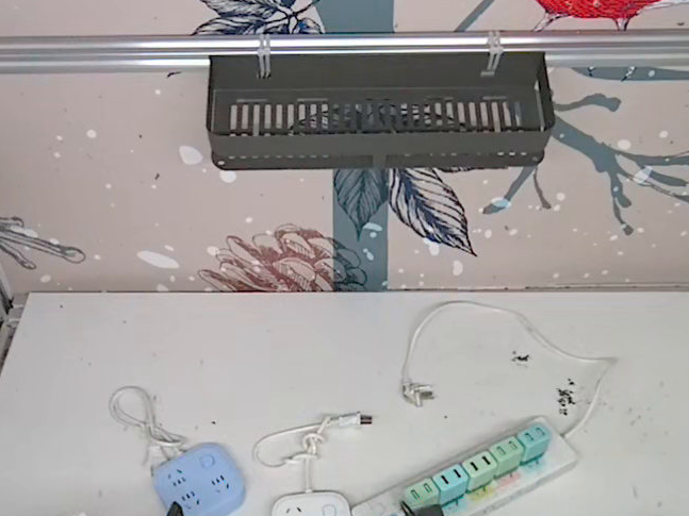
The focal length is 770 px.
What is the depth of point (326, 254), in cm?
122.7
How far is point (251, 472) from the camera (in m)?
1.039
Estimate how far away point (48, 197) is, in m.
1.130
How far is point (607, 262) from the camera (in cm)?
122.5
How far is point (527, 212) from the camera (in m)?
1.168
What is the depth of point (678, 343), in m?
1.166
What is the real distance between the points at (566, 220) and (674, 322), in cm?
23.0
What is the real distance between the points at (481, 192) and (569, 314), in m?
0.241
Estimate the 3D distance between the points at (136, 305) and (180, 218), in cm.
16.0
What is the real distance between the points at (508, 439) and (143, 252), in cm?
64.0
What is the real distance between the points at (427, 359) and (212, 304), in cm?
35.8
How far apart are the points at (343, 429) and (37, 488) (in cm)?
41.1
